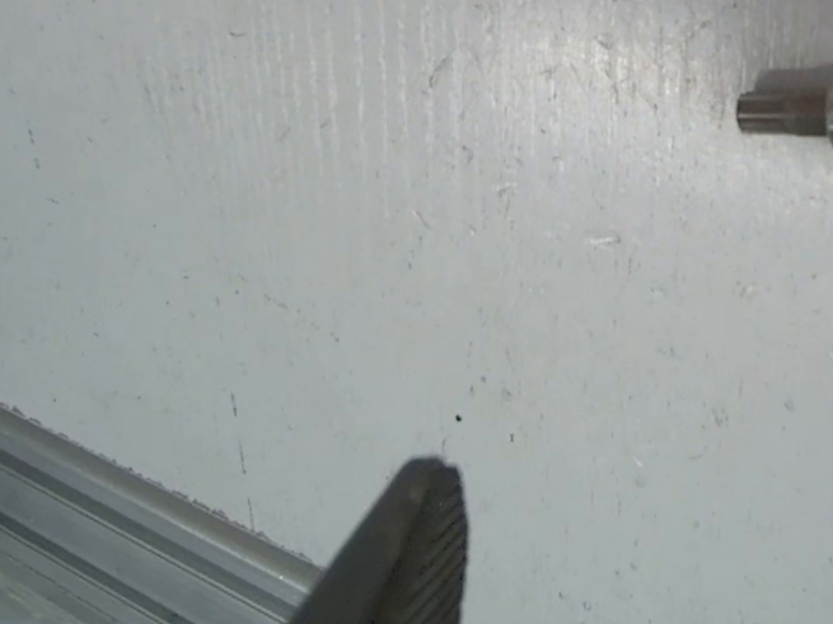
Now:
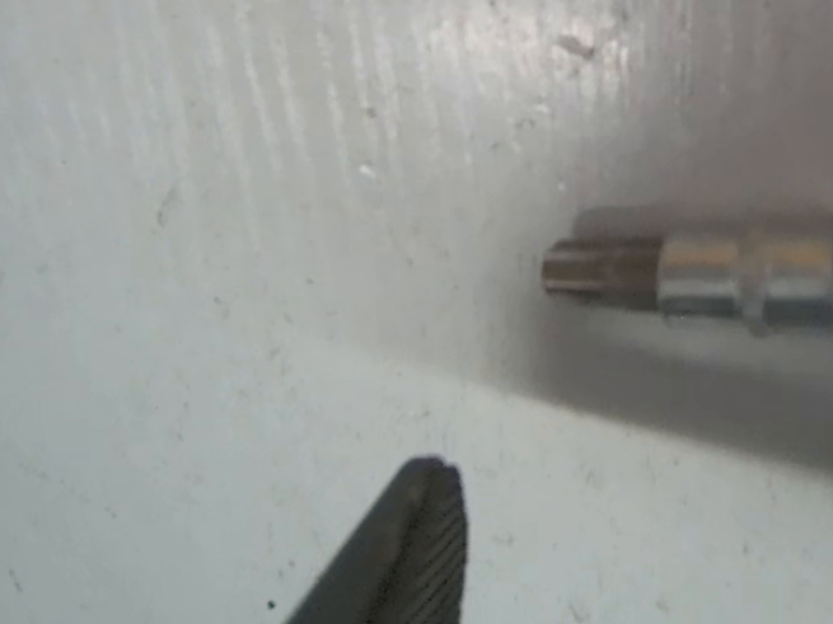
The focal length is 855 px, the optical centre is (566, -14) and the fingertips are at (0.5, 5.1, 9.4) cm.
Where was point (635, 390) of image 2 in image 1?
[790, 213]
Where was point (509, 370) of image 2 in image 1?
[692, 200]
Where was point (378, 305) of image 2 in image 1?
[595, 149]
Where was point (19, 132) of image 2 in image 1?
[332, 12]
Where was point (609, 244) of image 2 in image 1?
[786, 92]
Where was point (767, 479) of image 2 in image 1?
out of view
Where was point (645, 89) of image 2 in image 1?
out of view
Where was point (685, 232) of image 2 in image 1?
out of view
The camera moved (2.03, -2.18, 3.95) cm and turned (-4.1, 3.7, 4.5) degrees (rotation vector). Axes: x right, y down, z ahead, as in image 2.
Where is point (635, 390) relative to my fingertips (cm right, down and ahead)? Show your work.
In image 1: (790, 213)
Lens distortion: small
Without the rotation = (790, 213) rotated by (4.1, -3.7, -4.5) degrees = (743, 130)
Shift in y = 130 - 390 = -260 px
Pixels from centre = 130 - (-14) = 144 px
Depth = (focal length × move down - pixels from centre × move ahead) / shift = (855 × (-2.18) - 144 × 3.95) / (-260) = (-1863.9 - 568.8) / (-260) = -2432.7 / (-260) = 9.4 cm
Right of the camera ≈ 0.7 cm
Down from the camera ≈ 4.1 cm
From the fingertips = (right, down, depth) - fingertips = (0.7, 4.1, 9.4) - (0.5, 5.1, 9.4) = (0.2, -1.0, 0.0) cm
Would closing now pinch that exact spot? yes
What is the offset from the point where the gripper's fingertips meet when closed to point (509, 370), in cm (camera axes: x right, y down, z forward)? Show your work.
In image 1: (692, 200)
Lens distortion: small
Without the rotation = (692, 200) rotated by (4.1, -3.7, -4.5) degrees = (648, 127)
Shift in y = 127 - 370 = -243 px
Pixels from centre = 127 - (-14) = 141 px
Depth = (focal length × move down - pixels from centre × move ahead) / shift = (855 × (-2.18) - 141 × 3.95) / (-243) = (-1863.9 - 556.95) / (-243) = -2420.85 / (-243) = 10.0 cm
Right of the camera ≈ -0.7 cm
Down from the camera ≈ 4.2 cm
From the fingertips = (right, down, depth) - fingertips = (-0.7, 4.2, 10.0) - (0.5, 5.1, 9.4) = (-1.2, -0.9, 0.6) cm
Would closing now pinch that exact spot? maybe
